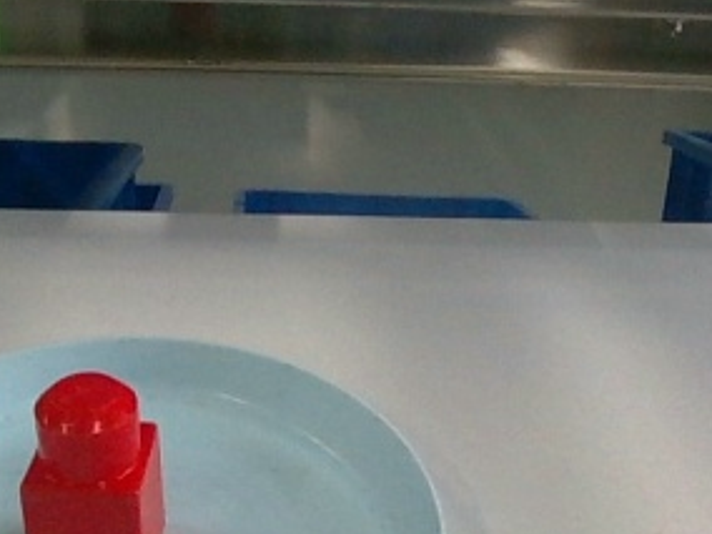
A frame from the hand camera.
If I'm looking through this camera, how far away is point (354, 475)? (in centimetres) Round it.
31 centimetres.
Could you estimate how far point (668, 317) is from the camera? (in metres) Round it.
0.45 metres.
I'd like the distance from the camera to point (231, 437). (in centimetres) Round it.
33 centimetres.
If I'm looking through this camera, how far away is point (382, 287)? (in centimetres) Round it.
45 centimetres.
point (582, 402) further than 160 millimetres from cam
Yes.
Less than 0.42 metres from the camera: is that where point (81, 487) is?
Yes.
